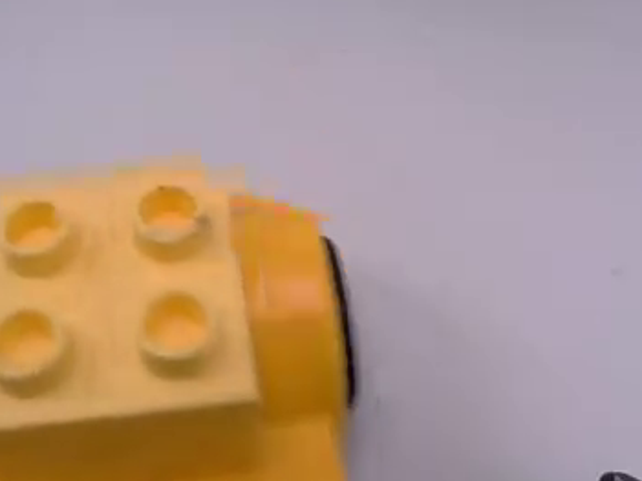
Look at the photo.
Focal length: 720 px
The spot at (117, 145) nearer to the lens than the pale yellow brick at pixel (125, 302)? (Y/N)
N
